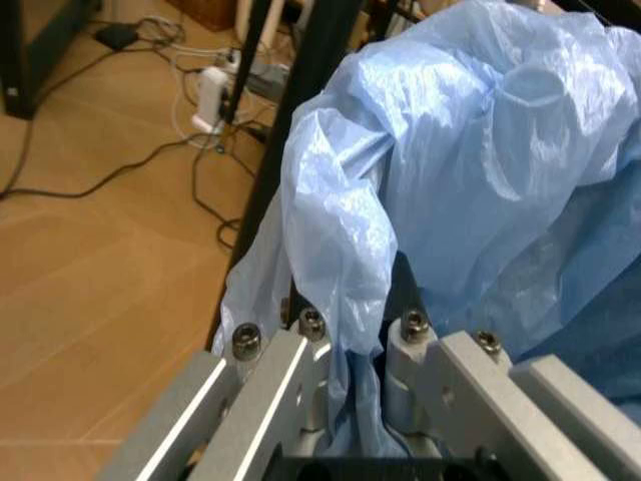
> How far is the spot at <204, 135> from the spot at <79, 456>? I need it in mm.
roughly 842 mm
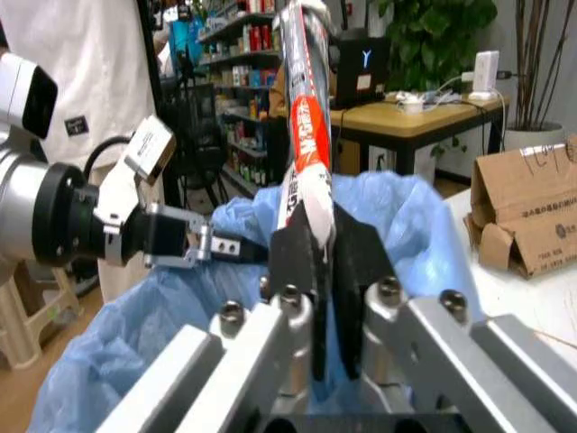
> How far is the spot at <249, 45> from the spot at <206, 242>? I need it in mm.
roughly 2728 mm
